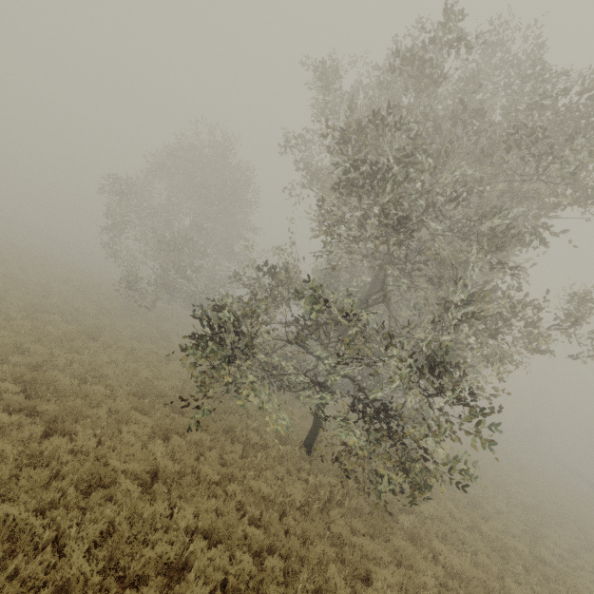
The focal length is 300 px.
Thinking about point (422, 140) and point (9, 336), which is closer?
point (422, 140)

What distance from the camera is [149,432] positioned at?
8.67 m

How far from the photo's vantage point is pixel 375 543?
8.45 meters

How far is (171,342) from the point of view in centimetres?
1862

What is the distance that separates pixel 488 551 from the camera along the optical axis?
9.96m

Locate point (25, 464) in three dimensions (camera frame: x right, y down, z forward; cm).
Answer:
(-548, 337, 618)

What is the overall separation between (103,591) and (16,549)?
5.24 feet

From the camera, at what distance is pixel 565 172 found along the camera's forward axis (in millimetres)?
6355

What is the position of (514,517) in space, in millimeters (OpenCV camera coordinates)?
(10049, 10166, 14111)

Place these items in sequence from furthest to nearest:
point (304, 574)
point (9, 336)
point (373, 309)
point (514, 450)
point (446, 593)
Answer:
point (514, 450) > point (373, 309) > point (9, 336) > point (446, 593) > point (304, 574)

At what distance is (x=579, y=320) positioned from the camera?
9.20 m

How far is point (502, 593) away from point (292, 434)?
298 inches

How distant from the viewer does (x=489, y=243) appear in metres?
7.23

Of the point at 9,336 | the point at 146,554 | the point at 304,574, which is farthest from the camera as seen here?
the point at 9,336

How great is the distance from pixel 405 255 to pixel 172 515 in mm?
8218

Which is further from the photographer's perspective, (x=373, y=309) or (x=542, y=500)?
(x=542, y=500)

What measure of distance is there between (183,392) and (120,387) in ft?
8.97

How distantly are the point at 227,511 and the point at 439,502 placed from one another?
10.4 m

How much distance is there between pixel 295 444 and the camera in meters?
11.8

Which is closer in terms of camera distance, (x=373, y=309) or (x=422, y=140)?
(x=422, y=140)

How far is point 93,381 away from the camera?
10655 mm
